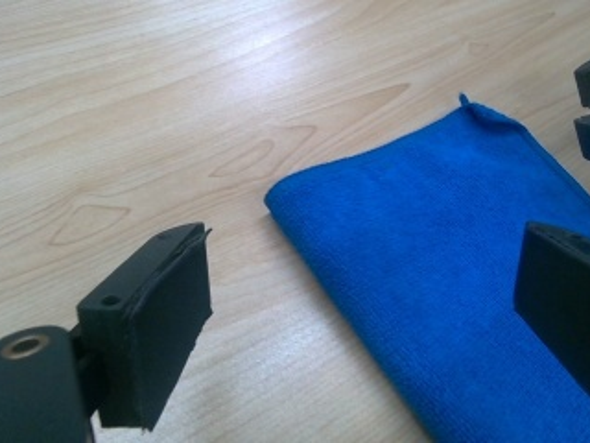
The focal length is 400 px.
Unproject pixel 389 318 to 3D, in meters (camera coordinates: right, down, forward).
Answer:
(0.037, 0.037, 0.153)

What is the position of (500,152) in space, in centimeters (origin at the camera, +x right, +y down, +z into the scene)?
(10.8, -3.6, 20.4)

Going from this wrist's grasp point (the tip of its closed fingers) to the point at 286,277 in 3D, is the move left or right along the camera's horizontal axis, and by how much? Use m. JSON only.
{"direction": "left", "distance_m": 0.020}

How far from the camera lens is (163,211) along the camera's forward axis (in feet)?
0.572

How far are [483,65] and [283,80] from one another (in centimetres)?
13.8

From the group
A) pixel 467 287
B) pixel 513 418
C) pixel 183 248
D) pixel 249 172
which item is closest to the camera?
pixel 183 248

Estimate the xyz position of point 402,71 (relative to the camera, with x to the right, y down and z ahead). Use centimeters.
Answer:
(6.7, -9.3, 24.4)

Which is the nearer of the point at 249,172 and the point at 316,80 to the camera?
the point at 249,172

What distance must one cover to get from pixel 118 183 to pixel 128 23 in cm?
11.7

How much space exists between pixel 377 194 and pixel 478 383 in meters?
0.086

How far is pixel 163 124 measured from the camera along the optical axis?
0.656ft

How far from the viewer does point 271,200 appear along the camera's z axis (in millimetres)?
167

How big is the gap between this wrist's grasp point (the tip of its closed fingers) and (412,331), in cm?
5.9

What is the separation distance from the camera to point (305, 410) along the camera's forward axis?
0.138 meters

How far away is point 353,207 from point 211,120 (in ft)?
0.286

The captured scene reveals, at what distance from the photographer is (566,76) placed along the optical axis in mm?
263

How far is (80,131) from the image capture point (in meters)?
0.192

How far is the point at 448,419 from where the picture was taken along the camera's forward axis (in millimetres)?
135

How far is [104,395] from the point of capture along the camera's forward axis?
69 mm

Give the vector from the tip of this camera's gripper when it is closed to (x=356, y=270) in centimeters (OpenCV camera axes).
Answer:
(0.8, 1.2, 4.6)

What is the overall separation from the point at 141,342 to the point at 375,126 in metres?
0.177

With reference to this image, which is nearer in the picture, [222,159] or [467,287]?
[467,287]

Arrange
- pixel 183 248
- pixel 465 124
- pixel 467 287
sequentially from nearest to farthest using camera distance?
pixel 183 248, pixel 467 287, pixel 465 124

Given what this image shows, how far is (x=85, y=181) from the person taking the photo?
178 millimetres

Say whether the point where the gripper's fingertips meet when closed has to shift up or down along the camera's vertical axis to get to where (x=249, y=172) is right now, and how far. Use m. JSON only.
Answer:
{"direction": "up", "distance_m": 0.030}

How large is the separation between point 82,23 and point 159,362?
230 millimetres

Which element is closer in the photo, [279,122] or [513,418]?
[513,418]
